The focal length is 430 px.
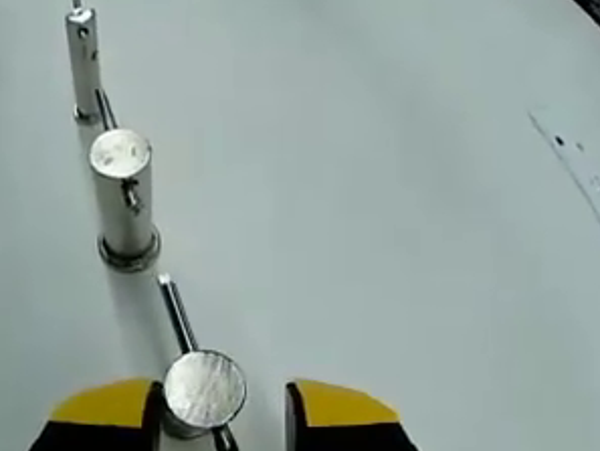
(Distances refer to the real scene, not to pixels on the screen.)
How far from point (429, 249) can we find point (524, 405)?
0.104 meters

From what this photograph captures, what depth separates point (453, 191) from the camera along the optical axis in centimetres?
25.2

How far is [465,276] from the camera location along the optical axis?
0.222m

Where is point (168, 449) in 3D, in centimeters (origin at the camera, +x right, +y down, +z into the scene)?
(-4.4, 8.5, 13.9)

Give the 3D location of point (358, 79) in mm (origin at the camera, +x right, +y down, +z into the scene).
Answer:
(43, -97, 278)

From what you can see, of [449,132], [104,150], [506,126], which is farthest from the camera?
[506,126]

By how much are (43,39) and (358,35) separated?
0.759 feet

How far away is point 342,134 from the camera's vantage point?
0.806 ft

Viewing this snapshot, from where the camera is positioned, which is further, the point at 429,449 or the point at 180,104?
the point at 180,104

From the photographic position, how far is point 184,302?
0.169m

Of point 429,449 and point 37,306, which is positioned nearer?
point 37,306

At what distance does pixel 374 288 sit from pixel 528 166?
0.601ft

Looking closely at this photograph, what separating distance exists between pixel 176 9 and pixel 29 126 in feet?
0.470

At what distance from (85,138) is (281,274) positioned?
11.9 cm

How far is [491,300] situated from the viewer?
220 mm

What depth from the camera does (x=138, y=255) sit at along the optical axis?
0.543ft

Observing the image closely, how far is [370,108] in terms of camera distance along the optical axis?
0.266 metres

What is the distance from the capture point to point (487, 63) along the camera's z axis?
0.358 m

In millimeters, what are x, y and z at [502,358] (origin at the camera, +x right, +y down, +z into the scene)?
(111, 71, 204)

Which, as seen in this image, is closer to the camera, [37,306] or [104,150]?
[104,150]

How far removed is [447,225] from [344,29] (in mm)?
173

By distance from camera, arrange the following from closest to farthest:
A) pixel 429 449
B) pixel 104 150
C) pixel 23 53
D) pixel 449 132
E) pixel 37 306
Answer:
pixel 104 150 < pixel 37 306 < pixel 429 449 < pixel 23 53 < pixel 449 132

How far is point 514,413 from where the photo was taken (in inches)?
7.48
